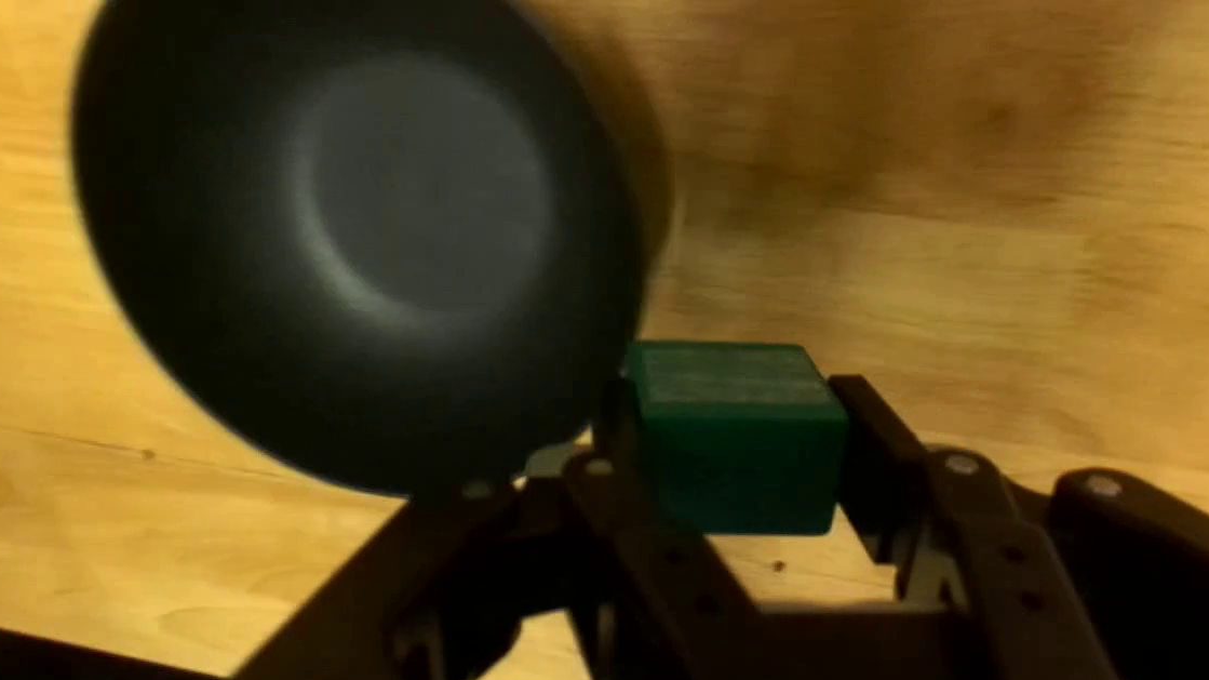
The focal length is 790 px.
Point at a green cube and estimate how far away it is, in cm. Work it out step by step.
Position in the image: (746, 420)
Endpoints: (639, 436), (844, 440)
Span in pixels = sqrt((844 - 639)**2 + (440 - 436)**2) = 205 px
Actual span ~ 3.7 cm
Distance from the camera = focal length * actual span / span in pixels = 790 * 3.7 / 205 = 14.3 cm
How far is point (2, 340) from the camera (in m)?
0.36
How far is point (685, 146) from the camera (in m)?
0.27
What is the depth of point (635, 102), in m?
0.26
